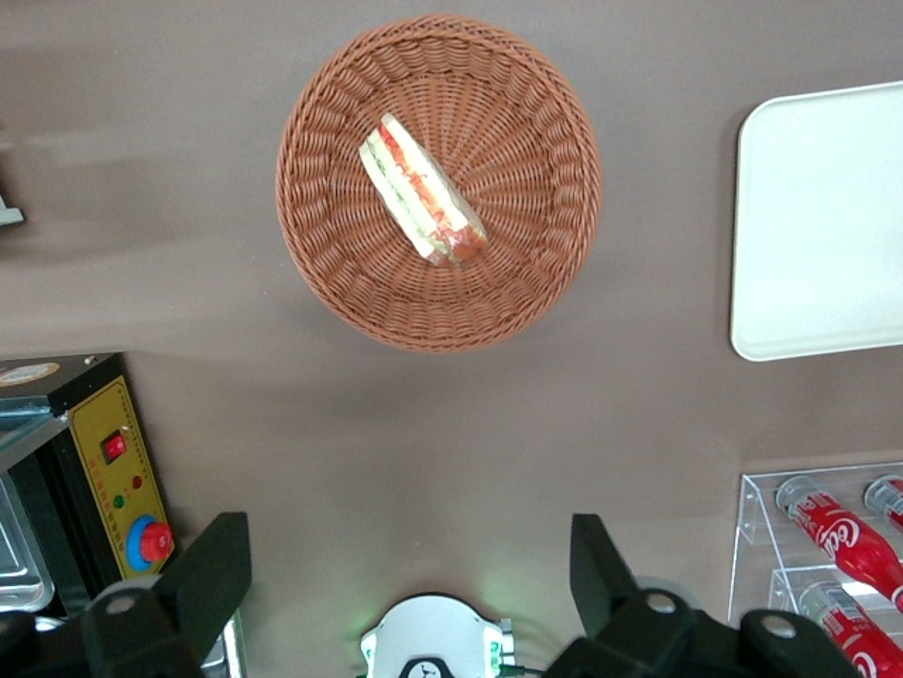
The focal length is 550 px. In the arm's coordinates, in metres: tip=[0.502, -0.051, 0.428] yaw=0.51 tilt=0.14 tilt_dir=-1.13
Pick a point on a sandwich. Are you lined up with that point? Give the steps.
Sandwich: pixel (438, 219)
Going straight down, the gripper lands at: (444, 276)
Gap right in the picture ≈ -0.001 m
Gap up in the picture ≈ 0.065 m
Picture right, in the arm's axes = (cos(yaw), sin(yaw)) = (cos(0.51), sin(0.51)) = (0.873, 0.488)
Picture up, in the arm's axes = (-sin(yaw), cos(yaw)) = (-0.488, 0.873)
Move = gap right * picture right + gap up * picture up = -0.001 * (0.873, 0.488) + 0.065 * (-0.488, 0.873) = (-0.033, 0.056) m
New position = tip + move = (0.502, -0.051) + (-0.033, 0.056) = (0.469, 0.005) m
Length of the move = sqrt((-0.033)^2 + 0.056^2) = 0.065 m
Lined up (within 0.02 m)? 0.065 >= 0.02, so no
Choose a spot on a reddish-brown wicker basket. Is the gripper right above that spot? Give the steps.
Reddish-brown wicker basket: pixel (487, 105)
Going straight down, the gripper lands at: (444, 276)
Gap right in the picture ≈ 0.043 m
Gap up in the picture ≈ 0.159 m
Picture right, in the arm's axes = (cos(yaw), sin(yaw)) = (cos(0.51), sin(0.51)) = (0.873, 0.488)
Picture up, in the arm's axes = (-sin(yaw), cos(yaw)) = (-0.488, 0.873)
Move = gap right * picture right + gap up * picture up = 0.043 * (0.873, 0.488) + 0.159 * (-0.488, 0.873) = (-0.040, 0.160) m
New position = tip + move = (0.502, -0.051) + (-0.040, 0.160) = (0.462, 0.109) m
Length of the move = sqrt((-0.040)^2 + 0.160^2) = 0.165 m
Lined up (within 0.02 m)? 0.165 >= 0.02, so no
